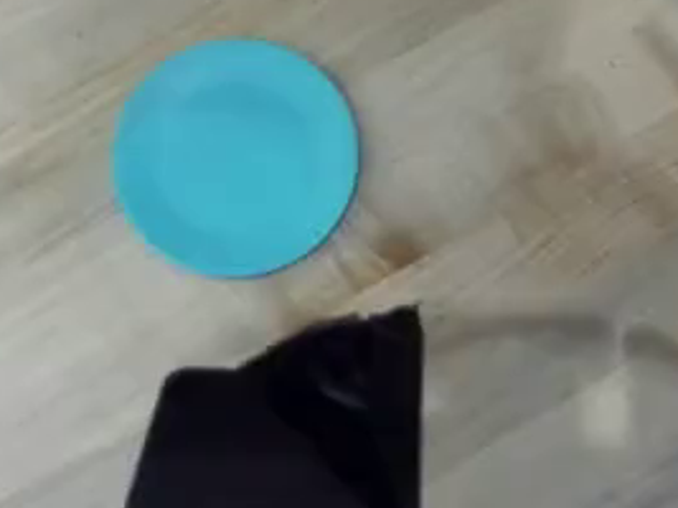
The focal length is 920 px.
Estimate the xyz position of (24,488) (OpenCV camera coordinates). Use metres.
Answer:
(-0.141, 0.106, 0.430)

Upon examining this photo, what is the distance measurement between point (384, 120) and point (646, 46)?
0.441ft

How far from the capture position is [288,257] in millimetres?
432

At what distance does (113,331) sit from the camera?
0.44m

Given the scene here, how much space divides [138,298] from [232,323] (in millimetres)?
45

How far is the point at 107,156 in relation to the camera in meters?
0.45

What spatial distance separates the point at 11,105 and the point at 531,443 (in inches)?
11.57

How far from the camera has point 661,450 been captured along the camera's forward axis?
16.34 inches

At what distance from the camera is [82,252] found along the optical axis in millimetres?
445

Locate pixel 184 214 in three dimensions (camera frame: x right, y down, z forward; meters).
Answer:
(-0.071, -0.018, 0.440)

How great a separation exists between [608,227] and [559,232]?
23 mm

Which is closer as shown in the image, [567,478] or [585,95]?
[567,478]

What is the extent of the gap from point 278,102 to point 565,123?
5.46 inches

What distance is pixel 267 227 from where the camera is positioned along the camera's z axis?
437 millimetres

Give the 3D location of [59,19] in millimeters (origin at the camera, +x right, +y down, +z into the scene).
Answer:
(-134, -114, 465)

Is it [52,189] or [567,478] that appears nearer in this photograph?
[567,478]

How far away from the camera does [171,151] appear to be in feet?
1.46

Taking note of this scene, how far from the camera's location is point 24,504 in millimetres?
428

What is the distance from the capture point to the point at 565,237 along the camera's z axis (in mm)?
433

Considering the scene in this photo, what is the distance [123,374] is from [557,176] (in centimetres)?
22.4
